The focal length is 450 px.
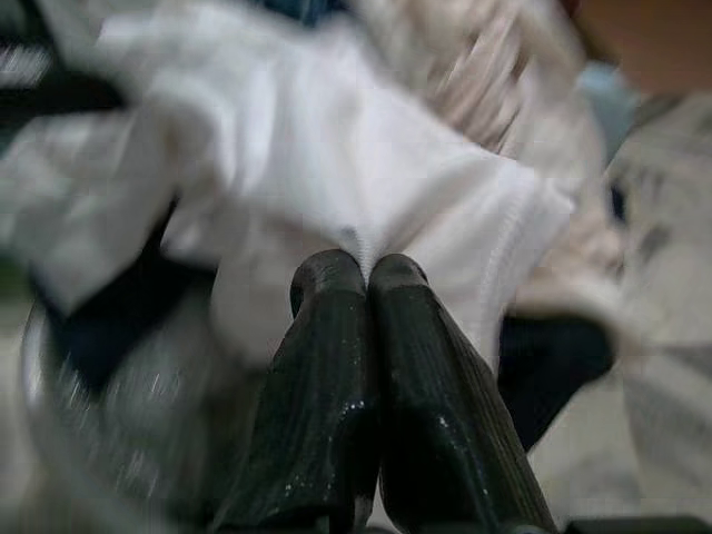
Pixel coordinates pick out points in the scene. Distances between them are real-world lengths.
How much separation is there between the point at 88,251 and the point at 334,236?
0.675 feet

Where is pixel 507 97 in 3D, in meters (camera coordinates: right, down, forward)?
(0.086, -0.094, 0.257)

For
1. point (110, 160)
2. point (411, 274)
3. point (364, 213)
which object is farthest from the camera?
point (110, 160)

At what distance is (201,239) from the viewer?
0.221 meters

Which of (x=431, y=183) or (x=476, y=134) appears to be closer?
(x=431, y=183)

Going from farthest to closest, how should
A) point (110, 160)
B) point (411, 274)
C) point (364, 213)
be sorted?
point (110, 160) > point (364, 213) > point (411, 274)

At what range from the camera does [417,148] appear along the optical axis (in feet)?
0.435

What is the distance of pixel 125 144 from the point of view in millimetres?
233

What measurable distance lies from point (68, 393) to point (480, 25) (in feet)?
1.051

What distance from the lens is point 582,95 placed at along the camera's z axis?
0.928 ft

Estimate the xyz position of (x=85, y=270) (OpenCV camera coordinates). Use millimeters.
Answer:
(-152, 4, 256)

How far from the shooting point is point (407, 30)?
25.3 centimetres

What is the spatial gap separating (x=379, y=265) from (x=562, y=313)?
16.4 cm

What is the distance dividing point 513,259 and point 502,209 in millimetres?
15

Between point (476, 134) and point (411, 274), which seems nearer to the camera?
point (411, 274)

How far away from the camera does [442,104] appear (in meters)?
0.253

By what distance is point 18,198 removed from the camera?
9.81 inches

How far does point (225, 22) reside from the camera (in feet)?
0.655

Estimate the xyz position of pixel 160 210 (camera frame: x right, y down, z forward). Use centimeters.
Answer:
(-10.7, -2.9, 25.1)

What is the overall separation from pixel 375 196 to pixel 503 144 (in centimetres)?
17.4

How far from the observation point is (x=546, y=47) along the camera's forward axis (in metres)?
0.271

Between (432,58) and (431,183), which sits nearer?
(431,183)

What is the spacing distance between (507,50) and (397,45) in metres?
0.063
